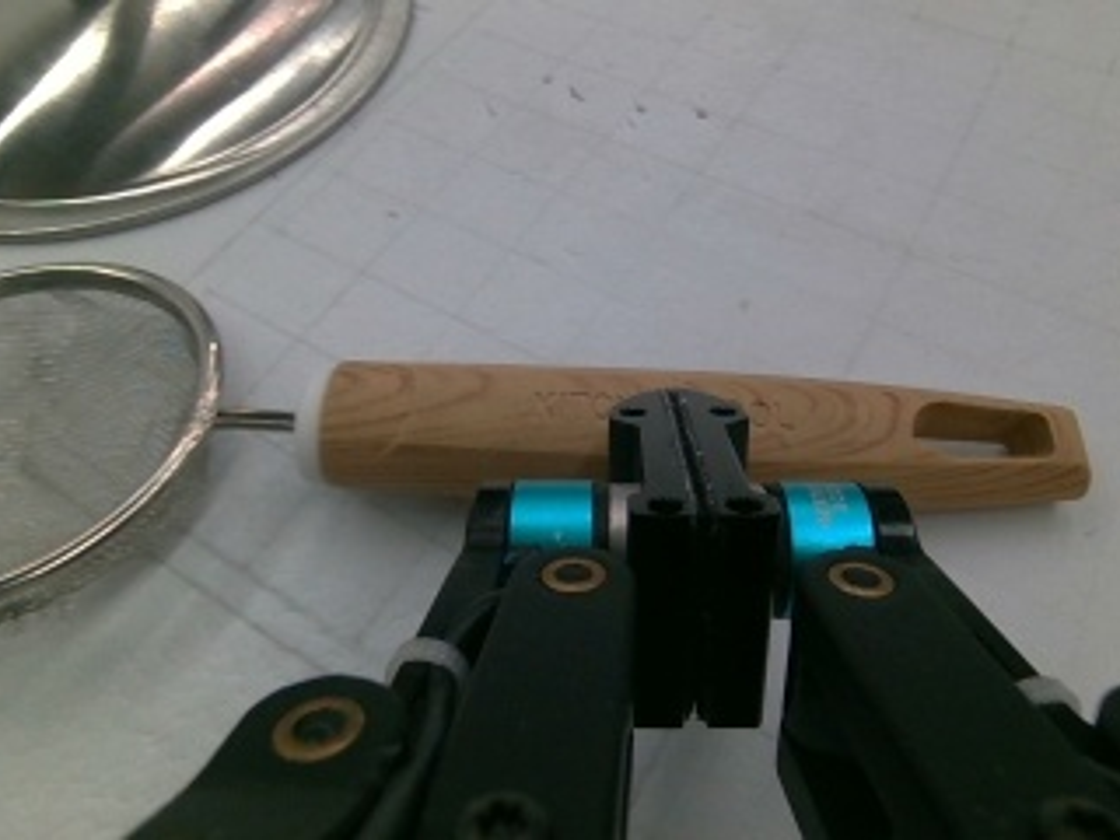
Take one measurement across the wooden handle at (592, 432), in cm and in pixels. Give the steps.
Physical size ≈ 11.8 cm
Edges: (319, 422), (1082, 450)
Apparent size = √((1082 − 319)² + (450 − 422)²) = 764 px
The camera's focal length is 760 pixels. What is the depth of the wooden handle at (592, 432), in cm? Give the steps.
Distance = focal length × physical size ÷ apparent size = 760 × 11.8 ÷ 764 = 11.7 cm
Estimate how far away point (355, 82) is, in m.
0.184
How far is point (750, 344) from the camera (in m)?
0.144
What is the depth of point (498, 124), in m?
0.178
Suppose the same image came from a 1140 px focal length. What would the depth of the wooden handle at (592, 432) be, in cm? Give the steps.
Distance = focal length × physical size ÷ apparent size = 1140 × 11.8 ÷ 764 = 17.6 cm
